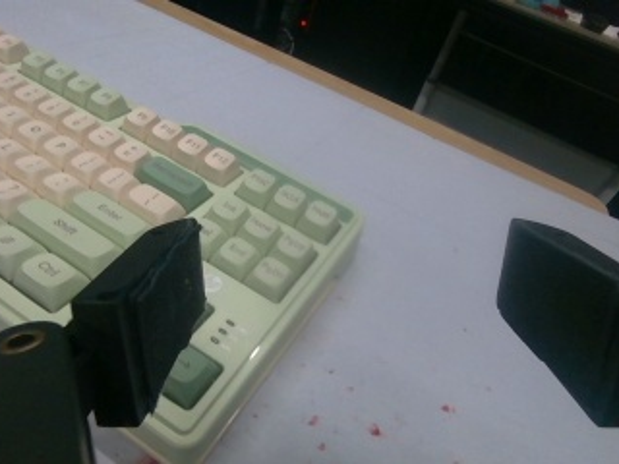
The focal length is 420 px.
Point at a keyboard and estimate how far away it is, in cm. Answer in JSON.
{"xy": [53, 167], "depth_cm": 20.3}
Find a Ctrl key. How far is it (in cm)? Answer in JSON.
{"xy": [49, 281], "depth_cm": 15.7}
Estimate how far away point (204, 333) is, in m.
0.164
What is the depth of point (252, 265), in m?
0.190
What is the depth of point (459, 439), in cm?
18.5
